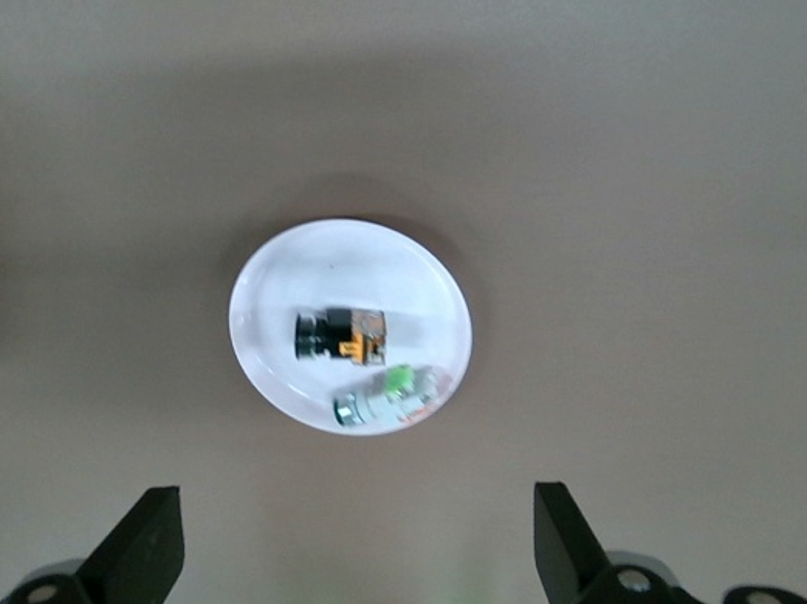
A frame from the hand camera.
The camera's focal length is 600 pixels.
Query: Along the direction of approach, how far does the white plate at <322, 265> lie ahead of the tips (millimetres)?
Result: 293 millimetres in the pointing direction.
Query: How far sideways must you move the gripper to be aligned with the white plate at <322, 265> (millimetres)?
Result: 42 millimetres left, approximately.
